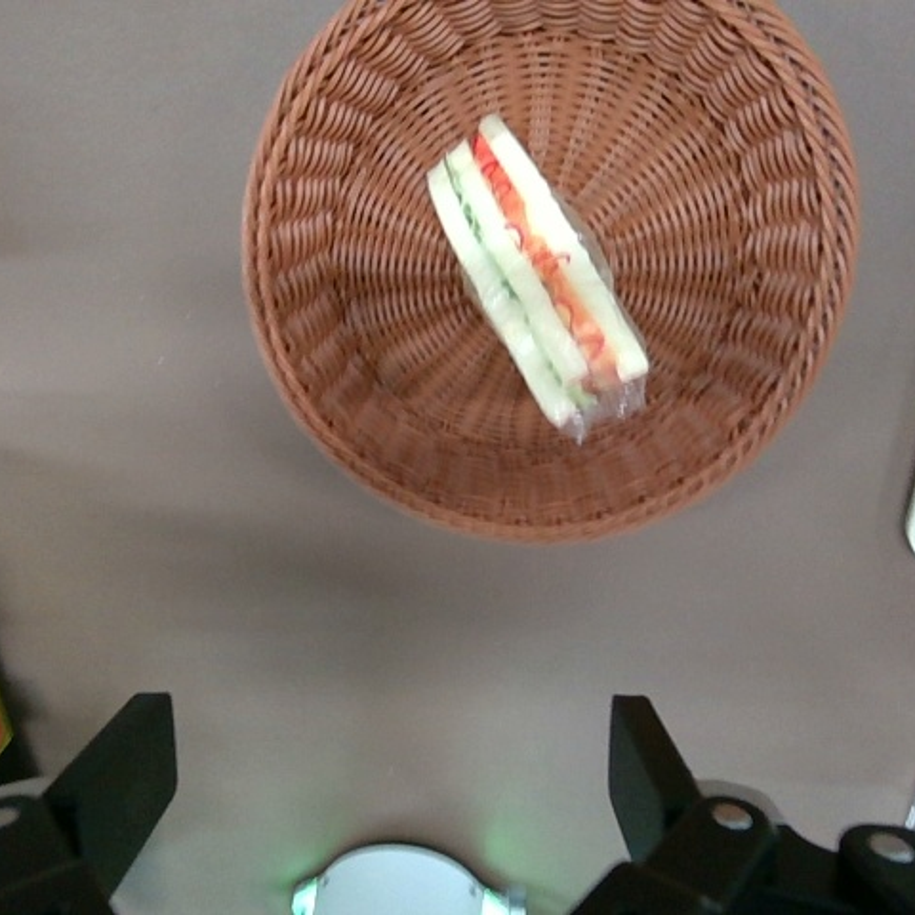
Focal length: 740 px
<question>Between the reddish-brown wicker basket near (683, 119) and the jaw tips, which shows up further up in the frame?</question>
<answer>the reddish-brown wicker basket near (683, 119)</answer>
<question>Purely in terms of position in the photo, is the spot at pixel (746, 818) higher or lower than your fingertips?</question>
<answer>lower</answer>
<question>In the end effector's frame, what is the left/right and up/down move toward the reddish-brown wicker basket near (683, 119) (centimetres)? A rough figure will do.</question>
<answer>13 cm to the right / 19 cm up</answer>
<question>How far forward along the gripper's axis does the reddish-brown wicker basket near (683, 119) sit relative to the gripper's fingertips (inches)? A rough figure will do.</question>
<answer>9 in</answer>
